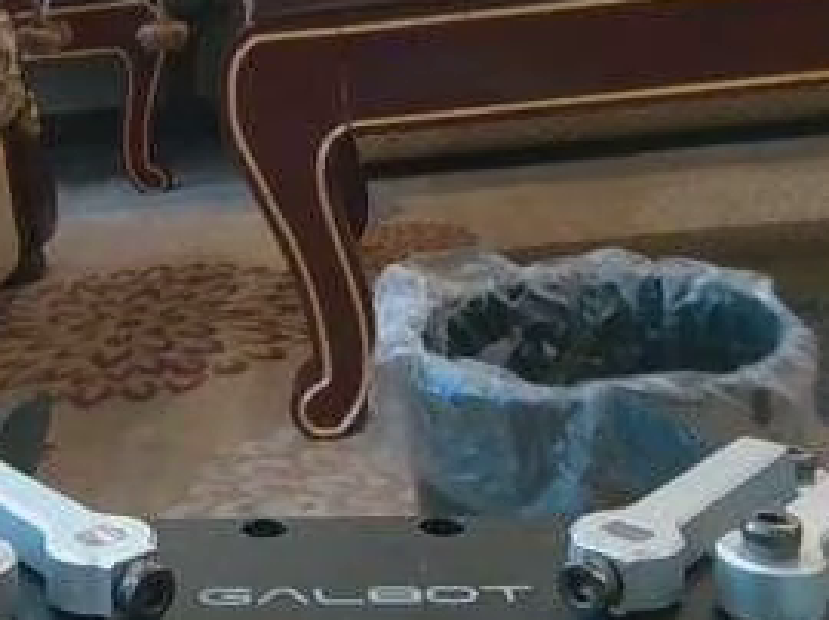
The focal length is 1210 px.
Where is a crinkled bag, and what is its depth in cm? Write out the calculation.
Position in the image: (630, 394)
Opposite edges: (379, 390), (815, 372)
Size in pixels = √((815 − 379)² + (390 − 372)²) = 436 px
Physical size ≈ 22.0 cm
Depth = focal length × physical size / size in pixels = 1210 × 22.0 / 436 = 61.1 cm
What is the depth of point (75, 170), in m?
2.895
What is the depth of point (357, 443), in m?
1.192
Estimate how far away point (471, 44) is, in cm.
114.1
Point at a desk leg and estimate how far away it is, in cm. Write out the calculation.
Position in the image: (280, 90)
Opposite edges: (269, 45), (356, 428)
Size in pixels = √((356 − 269)² + (428 − 45)²) = 393 px
Physical size ≈ 39.6 cm
Depth = focal length × physical size / size in pixels = 1210 × 39.6 / 393 = 121.9 cm
